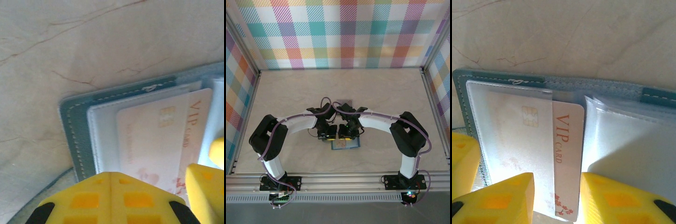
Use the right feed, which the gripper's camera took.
To center the pale card seen at [568, 154] on the tool axis, the gripper moves one centimetre right and one centimetre up.
The depth of the pale card seen at [568, 154] is nine centimetres.
